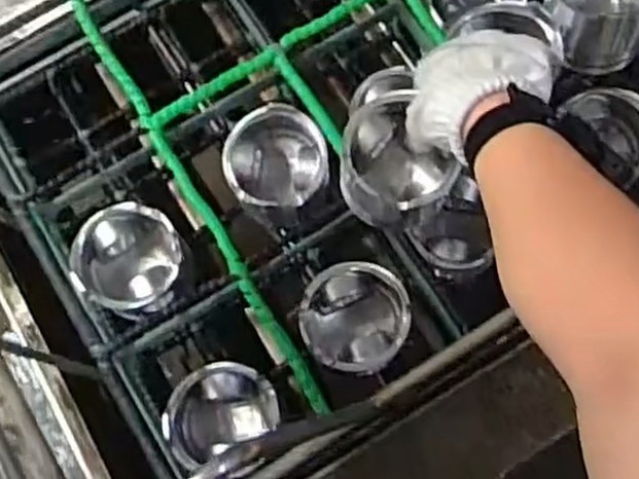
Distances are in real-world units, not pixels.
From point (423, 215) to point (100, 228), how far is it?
284mm

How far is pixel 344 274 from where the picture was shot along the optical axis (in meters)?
0.687

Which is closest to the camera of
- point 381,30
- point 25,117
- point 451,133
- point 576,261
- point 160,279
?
point 576,261

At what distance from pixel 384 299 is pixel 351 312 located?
0.032m

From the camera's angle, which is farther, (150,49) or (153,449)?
(150,49)

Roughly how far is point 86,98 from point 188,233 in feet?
0.678

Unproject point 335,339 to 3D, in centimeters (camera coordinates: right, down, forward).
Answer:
(1.5, 8.9, 70.4)

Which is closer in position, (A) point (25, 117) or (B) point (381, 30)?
(B) point (381, 30)

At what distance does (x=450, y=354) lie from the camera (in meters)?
0.477

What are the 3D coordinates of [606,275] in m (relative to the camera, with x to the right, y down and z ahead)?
(0.153, 0.020, 0.420)

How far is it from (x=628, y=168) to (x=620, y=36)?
0.137 metres

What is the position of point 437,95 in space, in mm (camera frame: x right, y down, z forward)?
(81, -99, 543)

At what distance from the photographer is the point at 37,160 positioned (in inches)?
37.70

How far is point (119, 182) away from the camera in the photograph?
80.0cm

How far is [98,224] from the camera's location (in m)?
0.706

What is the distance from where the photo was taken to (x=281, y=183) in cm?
75.1

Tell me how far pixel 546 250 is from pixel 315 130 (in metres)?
0.310

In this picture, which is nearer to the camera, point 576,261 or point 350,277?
point 576,261

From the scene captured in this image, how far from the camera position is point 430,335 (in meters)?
0.753

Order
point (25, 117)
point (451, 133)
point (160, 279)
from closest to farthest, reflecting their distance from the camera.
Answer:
1. point (451, 133)
2. point (160, 279)
3. point (25, 117)

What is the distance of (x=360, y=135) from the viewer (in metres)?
0.623

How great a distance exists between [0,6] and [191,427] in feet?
1.544

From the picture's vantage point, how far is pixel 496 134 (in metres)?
0.501
